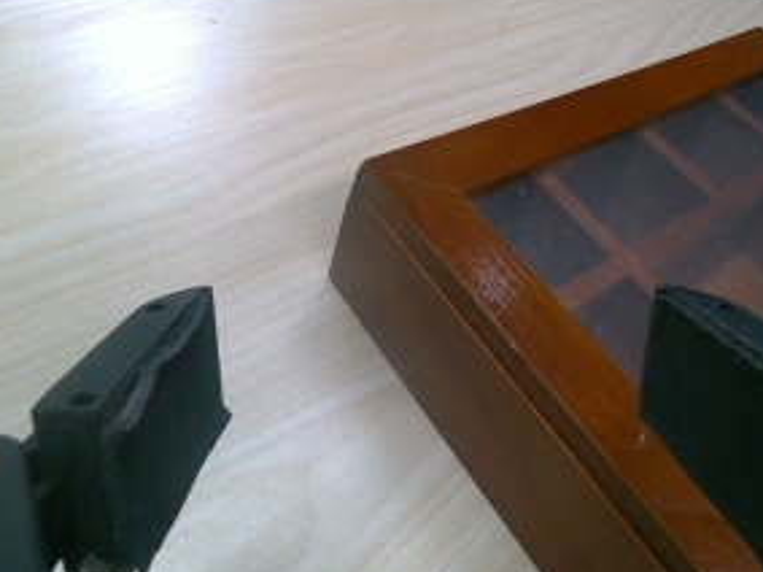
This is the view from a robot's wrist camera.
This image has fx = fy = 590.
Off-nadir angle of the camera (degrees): 37
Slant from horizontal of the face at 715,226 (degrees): 5
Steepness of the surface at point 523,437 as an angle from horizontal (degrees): 87
